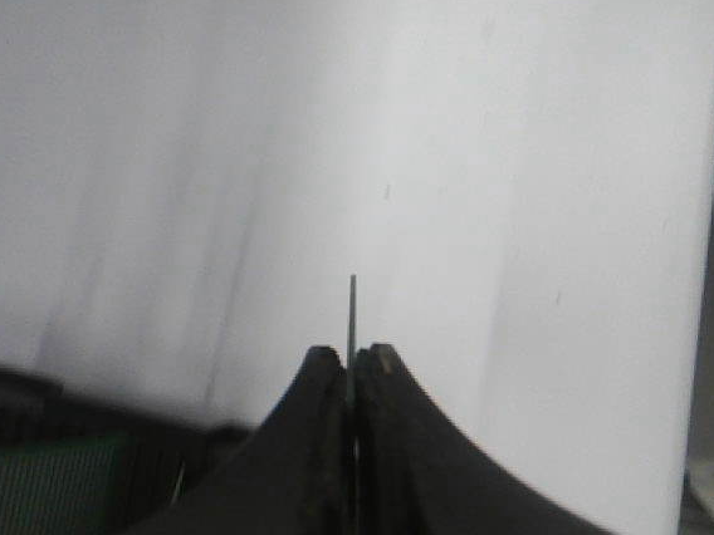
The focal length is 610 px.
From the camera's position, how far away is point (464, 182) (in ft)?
0.94

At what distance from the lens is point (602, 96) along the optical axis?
0.926 feet

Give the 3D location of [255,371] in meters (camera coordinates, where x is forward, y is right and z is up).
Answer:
(0.290, -0.047, -0.049)

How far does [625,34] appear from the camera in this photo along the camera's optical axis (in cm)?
28.3

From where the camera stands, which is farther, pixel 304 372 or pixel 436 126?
pixel 436 126

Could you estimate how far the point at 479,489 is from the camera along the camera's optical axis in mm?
71

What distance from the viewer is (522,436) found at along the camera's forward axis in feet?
0.89

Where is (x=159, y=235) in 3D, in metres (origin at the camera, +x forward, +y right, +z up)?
(0.303, -0.098, 0.016)

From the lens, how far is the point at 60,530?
244mm

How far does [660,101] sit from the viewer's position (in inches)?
10.96

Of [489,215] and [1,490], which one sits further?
[489,215]

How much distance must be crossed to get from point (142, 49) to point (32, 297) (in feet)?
0.45

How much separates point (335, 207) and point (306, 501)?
233mm

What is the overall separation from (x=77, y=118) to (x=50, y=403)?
0.14 m

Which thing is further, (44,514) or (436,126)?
(436,126)

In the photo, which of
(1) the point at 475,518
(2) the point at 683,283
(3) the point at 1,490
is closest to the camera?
(1) the point at 475,518

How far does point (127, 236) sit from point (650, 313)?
245mm

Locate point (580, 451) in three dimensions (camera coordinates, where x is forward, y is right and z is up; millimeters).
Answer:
(268, 95, -78)

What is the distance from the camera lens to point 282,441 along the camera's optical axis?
85 mm

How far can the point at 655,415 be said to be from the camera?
266 millimetres

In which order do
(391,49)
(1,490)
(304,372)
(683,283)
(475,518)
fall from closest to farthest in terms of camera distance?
(475,518)
(304,372)
(1,490)
(683,283)
(391,49)

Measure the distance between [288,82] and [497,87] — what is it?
101 mm

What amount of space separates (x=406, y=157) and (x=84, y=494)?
0.20m
